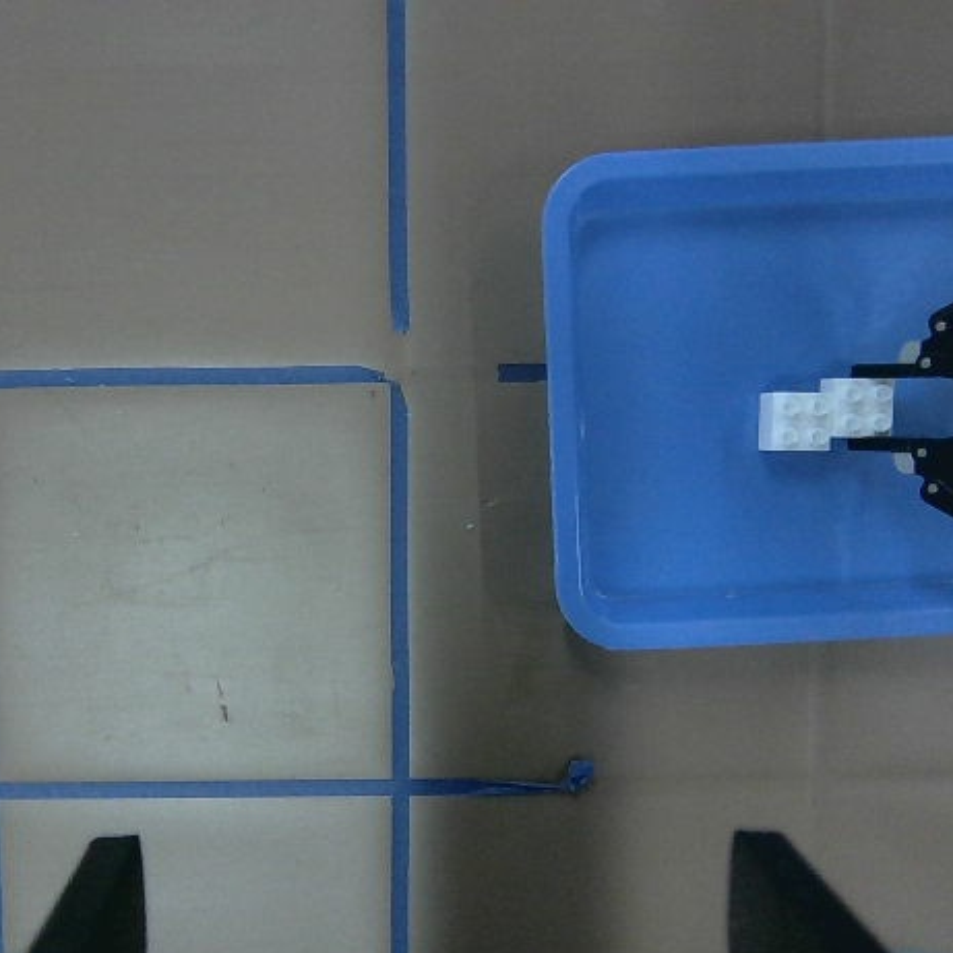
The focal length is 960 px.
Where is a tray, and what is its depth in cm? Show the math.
Pixel: (718, 278)
Opposite edges: (780, 145), (800, 640)
Apparent size = sqrt((800 - 780)^2 + (640 - 145)^2) = 495 px
Real size ≈ 26.4 cm
Depth = focal length * real size / apparent size = 960 * 26.4 / 495 = 51.2 cm
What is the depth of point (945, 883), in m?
0.559
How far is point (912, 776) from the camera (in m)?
0.555
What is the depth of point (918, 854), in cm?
55.8
